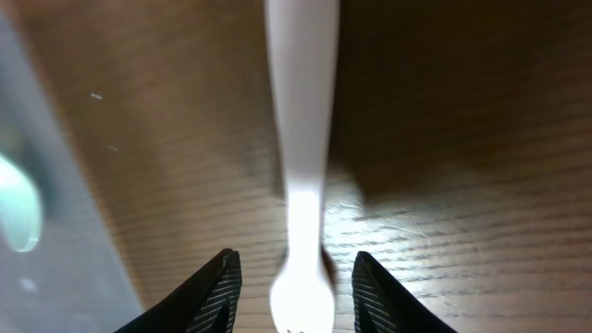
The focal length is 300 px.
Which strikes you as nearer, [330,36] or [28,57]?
[330,36]

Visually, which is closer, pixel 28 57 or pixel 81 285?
pixel 28 57

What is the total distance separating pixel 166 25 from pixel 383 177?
0.314ft

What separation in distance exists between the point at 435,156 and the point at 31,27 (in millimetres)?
167

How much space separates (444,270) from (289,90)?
0.287ft

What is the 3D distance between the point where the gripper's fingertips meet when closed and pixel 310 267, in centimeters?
2.8

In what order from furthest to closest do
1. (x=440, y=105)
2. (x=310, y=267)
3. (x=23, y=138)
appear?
(x=23, y=138)
(x=310, y=267)
(x=440, y=105)

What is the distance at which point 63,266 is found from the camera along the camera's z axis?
165 mm

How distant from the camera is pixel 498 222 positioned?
101 mm

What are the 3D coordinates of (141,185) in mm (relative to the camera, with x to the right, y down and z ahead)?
(-69, 9, 135)

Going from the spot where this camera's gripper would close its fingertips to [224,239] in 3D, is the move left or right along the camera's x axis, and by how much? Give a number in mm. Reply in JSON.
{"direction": "left", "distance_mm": 30}

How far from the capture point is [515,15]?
0.083 metres

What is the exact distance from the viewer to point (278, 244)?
12.6 cm

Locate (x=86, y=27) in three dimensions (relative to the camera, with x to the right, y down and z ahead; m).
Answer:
(-0.082, -0.055, 0.117)

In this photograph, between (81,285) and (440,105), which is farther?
(81,285)

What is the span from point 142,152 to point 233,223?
5.0 cm

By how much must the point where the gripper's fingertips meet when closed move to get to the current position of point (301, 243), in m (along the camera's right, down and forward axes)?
(0.003, -0.003, 0.026)

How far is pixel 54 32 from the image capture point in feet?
0.399

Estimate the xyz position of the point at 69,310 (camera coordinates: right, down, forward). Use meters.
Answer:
(-0.133, 0.086, 0.176)

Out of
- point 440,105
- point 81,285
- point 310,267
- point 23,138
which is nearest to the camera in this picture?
point 440,105

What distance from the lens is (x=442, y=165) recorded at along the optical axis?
0.328 feet

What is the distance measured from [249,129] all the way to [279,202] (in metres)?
0.031

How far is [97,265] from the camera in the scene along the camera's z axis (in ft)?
0.520

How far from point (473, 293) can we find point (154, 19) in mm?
156

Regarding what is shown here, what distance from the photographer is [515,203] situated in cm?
9.8

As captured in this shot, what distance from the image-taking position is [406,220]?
0.357 feet

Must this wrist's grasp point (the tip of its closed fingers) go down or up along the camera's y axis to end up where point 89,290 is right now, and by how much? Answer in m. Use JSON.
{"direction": "down", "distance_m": 0.036}
